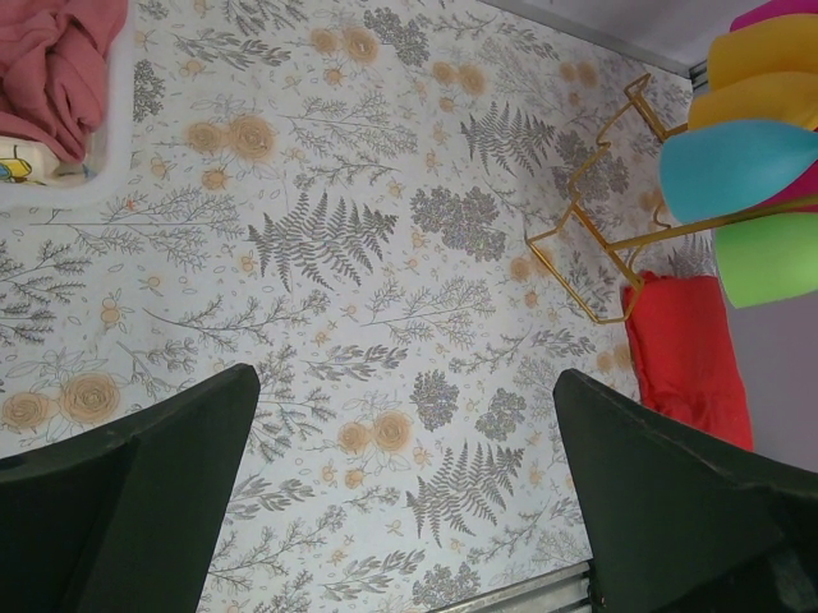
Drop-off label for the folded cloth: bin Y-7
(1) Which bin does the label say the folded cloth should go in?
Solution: The folded cloth should go in bin Y-7.
(2) Approach-axis distance from fingertips to the pink cloth seen at (x=58, y=52), please. [inches] Number only.
Solution: 9.2
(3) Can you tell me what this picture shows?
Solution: A gripper's two dark jaws reach over a surface with a plant and flower print, with a white bin of cloth at the upper left and a gold wire rack holding colorful cups and a red cloth at the right.
(4) Can you see if the pink cloth seen at (x=58, y=52) is left of the fingertips?
Solution: yes
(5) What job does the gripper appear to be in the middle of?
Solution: It seems to be tidying up or sorting cloths on the patterned surface.
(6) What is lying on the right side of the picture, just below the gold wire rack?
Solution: A folded red cloth.
